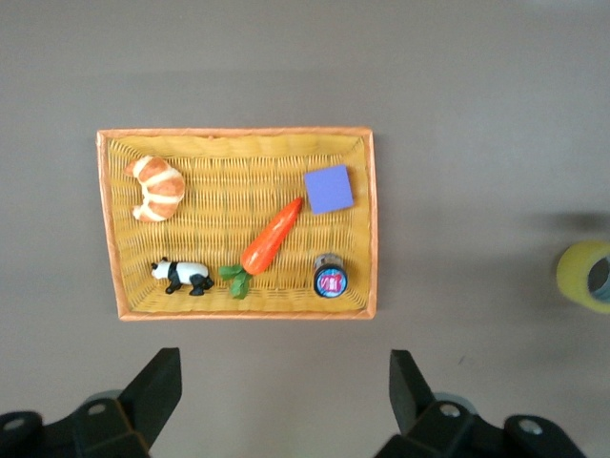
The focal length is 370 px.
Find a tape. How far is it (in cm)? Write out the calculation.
Position in the image: (587, 275)
Edge pixels: (582, 241), (582, 305)
Size in pixels = 305 - 241 = 64 px
True size ~ 10.2 cm
Depth = focal length * true size / size in pixels = 370 * 10.2 / 64 = 59.0 cm
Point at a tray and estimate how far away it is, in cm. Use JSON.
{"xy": [375, 229], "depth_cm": 53.6}
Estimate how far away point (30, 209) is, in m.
0.596
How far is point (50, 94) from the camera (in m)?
0.569
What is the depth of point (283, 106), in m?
0.575
